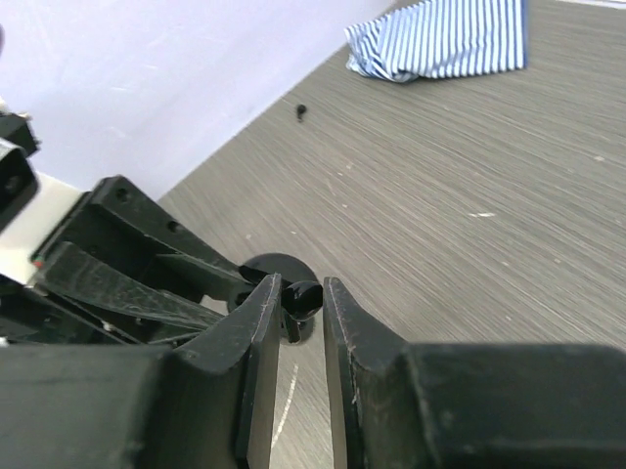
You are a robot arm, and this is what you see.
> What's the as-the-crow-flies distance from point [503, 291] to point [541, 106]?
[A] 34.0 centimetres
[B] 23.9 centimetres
[B]
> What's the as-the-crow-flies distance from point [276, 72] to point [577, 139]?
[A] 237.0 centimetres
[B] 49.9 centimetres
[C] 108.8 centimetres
[B]
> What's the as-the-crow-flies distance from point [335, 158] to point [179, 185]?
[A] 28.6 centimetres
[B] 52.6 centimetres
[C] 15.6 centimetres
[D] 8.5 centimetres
[A]
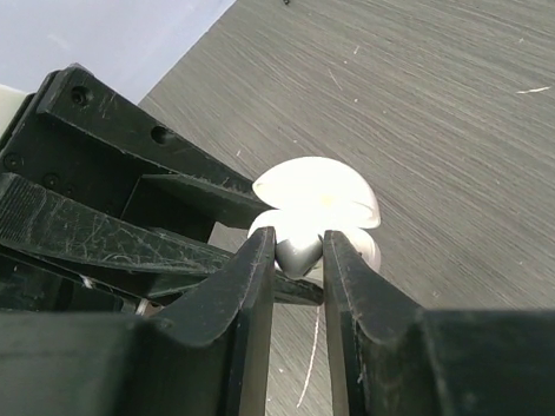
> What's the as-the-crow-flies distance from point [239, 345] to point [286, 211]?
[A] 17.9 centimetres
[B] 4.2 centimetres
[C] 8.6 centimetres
[C]
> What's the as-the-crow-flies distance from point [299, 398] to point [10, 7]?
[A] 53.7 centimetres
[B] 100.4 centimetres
[A]
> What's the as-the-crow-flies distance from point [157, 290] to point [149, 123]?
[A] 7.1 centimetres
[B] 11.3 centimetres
[A]
